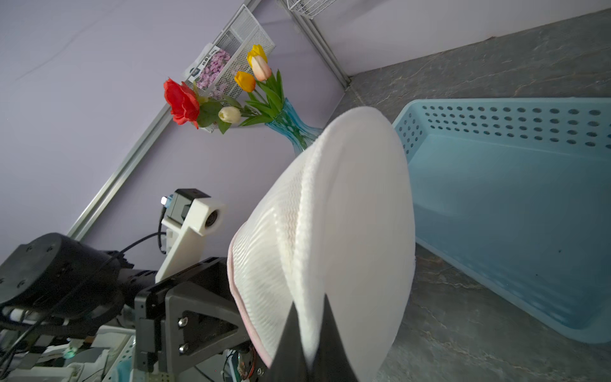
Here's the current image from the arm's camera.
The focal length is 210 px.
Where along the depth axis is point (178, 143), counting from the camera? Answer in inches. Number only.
23.4

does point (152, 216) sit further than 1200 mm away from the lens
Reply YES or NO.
NO.

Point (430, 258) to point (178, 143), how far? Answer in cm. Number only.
64.2

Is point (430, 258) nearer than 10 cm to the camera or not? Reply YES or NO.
NO.

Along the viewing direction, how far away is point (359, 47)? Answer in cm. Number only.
67.8

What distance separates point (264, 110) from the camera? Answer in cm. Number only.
51.2

